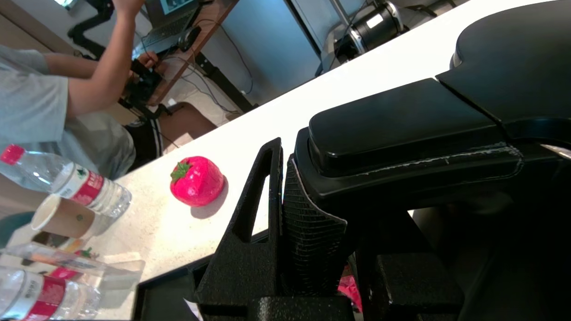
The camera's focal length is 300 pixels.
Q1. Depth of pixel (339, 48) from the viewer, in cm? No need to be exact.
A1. 133 cm

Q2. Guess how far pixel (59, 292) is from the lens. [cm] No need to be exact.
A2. 45 cm

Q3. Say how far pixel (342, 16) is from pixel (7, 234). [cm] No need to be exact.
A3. 140 cm

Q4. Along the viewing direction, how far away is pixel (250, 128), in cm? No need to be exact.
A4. 51 cm

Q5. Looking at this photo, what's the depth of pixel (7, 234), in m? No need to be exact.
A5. 1.02 m

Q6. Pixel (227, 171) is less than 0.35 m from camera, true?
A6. Nope

